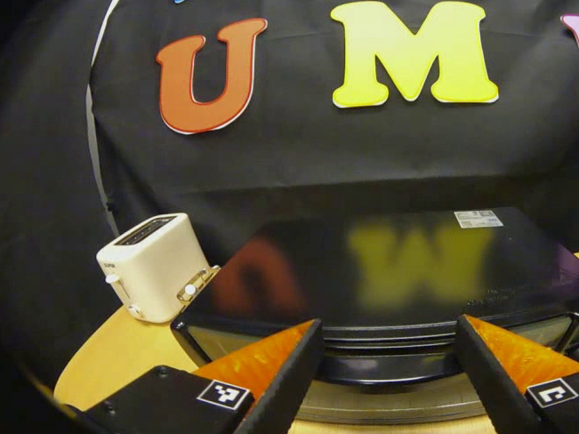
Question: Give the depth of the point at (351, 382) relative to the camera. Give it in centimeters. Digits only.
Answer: 12.7

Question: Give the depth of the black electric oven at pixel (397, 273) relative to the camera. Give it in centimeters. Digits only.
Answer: 19.3

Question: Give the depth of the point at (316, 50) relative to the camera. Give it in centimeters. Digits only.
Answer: 49.3

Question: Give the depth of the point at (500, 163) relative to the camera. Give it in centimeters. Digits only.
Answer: 42.8

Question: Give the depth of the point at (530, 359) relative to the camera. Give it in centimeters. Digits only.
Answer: 6.6

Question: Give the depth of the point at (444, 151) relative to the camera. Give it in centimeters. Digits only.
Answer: 46.5

